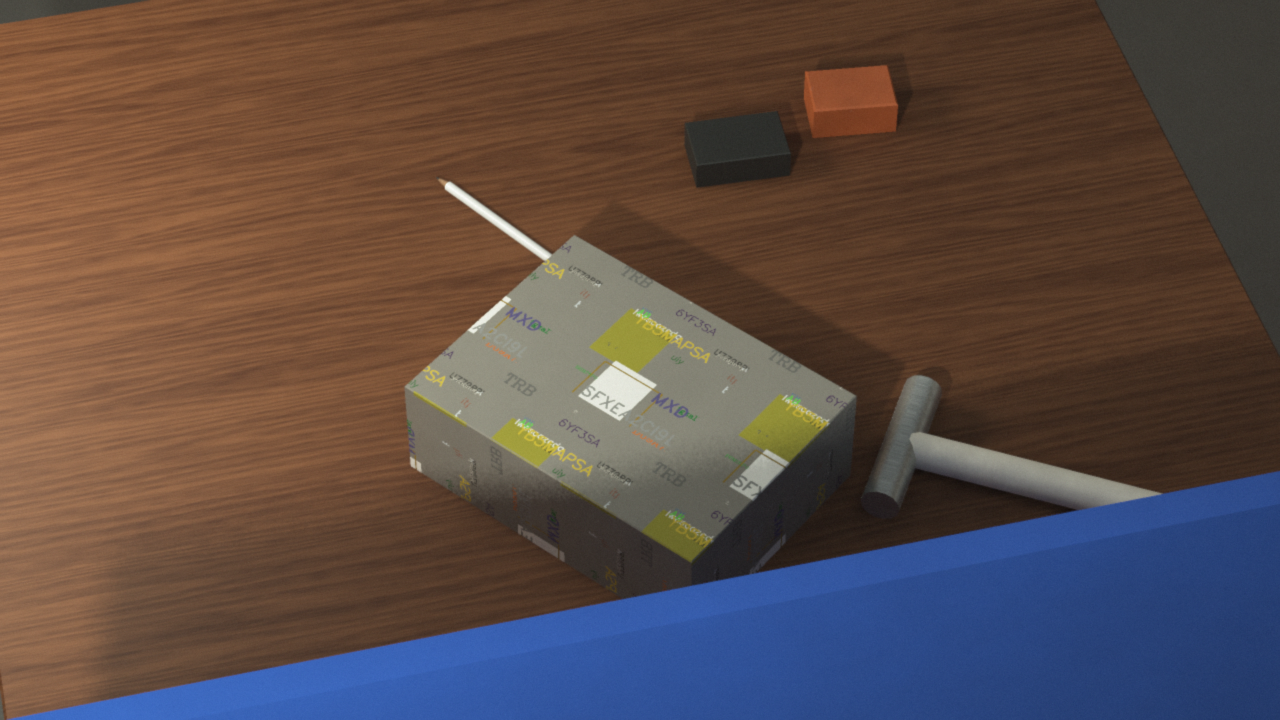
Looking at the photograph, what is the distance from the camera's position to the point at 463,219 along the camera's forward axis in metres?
2.302

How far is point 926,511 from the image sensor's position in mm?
2118

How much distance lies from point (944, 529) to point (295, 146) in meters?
0.591

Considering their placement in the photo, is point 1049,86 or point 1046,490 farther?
point 1049,86

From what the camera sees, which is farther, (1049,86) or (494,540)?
(1049,86)

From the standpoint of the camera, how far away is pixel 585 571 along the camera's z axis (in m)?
2.077

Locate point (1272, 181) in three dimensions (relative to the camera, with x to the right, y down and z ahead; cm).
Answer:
(72.5, -20.5, 360.0)

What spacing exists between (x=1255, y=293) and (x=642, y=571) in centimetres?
161.8

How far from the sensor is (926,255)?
227.9 cm

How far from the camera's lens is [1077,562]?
156.1 cm

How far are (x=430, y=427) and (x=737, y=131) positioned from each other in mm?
384

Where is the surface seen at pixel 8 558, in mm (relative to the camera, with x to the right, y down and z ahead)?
(-420, 132, 2090)

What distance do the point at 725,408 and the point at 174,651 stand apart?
0.393 metres

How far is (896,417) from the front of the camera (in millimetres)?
2144

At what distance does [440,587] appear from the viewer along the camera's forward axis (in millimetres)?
2074

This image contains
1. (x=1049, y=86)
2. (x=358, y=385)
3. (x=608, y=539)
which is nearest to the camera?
(x=608, y=539)

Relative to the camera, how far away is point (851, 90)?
2352mm
